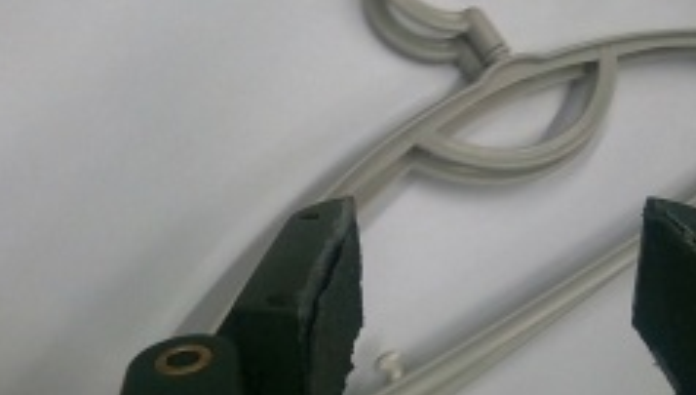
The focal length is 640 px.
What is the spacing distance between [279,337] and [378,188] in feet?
0.652

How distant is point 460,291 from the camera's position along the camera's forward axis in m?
0.264

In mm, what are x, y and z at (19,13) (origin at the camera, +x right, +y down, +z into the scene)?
(-134, -76, 285)

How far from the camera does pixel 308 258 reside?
0.086m

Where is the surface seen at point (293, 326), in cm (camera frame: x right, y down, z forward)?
(-0.6, 1.5, 7.4)

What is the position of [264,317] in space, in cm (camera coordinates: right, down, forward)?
(-0.9, 1.4, 7.5)

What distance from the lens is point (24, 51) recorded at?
0.915 feet

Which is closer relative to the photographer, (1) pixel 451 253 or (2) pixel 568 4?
(1) pixel 451 253

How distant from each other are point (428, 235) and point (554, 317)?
64 millimetres

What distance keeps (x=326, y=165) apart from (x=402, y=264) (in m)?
0.054

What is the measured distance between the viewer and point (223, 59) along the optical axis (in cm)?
29.1

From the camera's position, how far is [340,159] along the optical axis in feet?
0.923

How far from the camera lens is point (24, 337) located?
23.7cm

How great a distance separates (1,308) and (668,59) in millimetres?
328

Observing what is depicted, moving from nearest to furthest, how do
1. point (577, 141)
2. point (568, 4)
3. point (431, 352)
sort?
1. point (431, 352)
2. point (577, 141)
3. point (568, 4)

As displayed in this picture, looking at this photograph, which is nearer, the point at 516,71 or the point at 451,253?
the point at 451,253

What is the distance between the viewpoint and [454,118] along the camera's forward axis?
286 millimetres

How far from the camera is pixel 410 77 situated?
0.302 metres

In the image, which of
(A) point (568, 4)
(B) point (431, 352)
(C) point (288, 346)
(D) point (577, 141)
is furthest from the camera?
(A) point (568, 4)

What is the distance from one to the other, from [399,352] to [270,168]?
0.093 m

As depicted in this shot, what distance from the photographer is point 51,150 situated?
0.867 ft

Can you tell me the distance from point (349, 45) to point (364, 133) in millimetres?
47

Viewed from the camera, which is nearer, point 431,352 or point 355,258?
point 355,258
